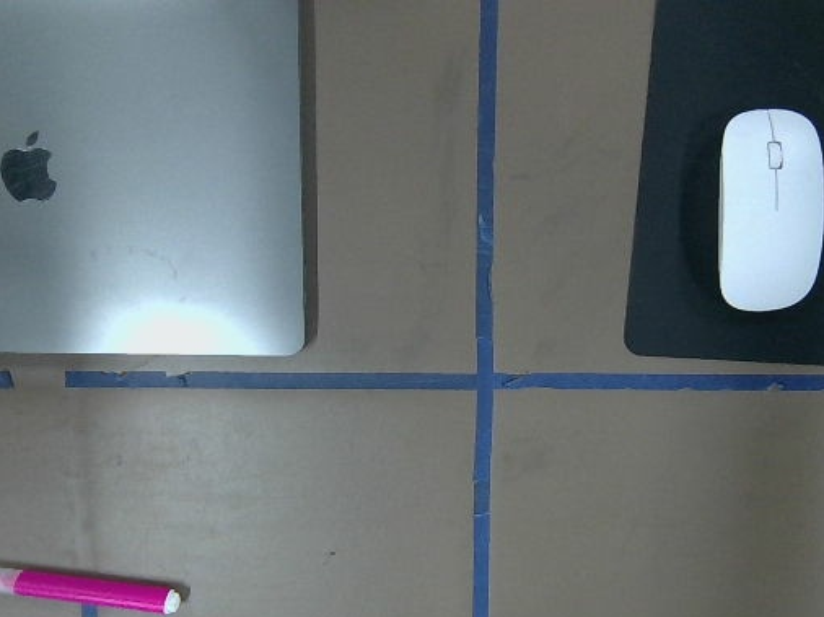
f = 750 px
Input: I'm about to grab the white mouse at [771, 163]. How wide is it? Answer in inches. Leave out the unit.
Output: 2.3
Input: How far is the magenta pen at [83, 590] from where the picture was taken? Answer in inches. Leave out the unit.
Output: 18.2
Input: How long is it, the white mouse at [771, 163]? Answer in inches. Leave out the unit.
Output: 4.4
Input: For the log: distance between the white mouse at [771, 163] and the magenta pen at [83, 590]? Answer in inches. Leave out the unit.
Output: 18.8
